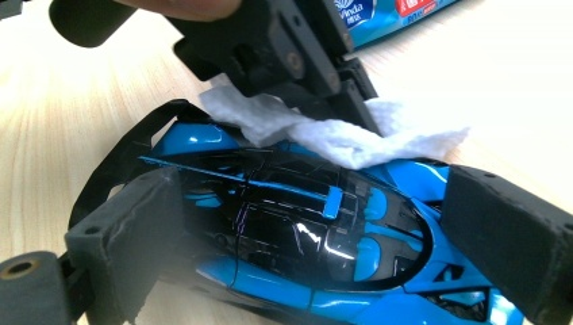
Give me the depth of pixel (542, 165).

Estimated at 131 mm.

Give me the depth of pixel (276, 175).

Estimated at 98 mm.

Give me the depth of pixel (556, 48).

Estimated at 182 mm.

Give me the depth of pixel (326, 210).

Estimated at 90 mm.

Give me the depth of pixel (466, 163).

Estimated at 135 mm.

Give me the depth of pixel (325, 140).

Estimated at 109 mm.

